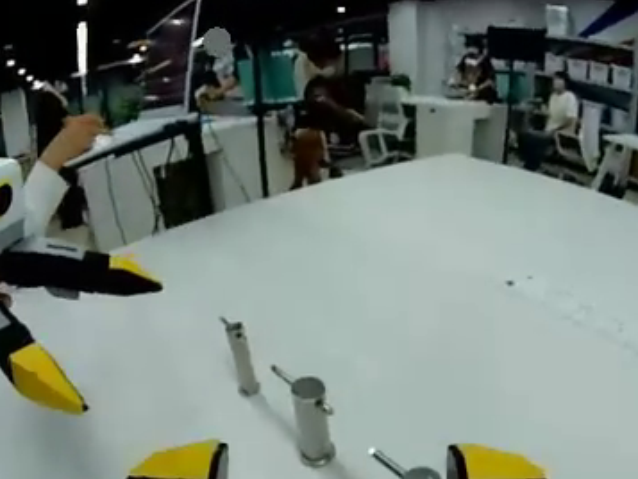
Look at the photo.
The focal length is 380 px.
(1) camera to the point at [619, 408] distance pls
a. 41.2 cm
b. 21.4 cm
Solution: b
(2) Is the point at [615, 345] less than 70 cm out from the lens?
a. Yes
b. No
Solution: a
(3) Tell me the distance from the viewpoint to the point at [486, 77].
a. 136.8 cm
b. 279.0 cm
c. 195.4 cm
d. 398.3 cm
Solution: d
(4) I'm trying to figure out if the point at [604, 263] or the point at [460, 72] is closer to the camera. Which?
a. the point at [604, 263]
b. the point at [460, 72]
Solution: a
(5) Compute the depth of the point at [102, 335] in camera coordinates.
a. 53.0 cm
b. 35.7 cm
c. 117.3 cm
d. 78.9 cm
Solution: b
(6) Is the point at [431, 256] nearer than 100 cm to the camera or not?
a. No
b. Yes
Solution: b
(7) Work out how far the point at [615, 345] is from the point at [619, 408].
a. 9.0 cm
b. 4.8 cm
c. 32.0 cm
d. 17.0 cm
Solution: a
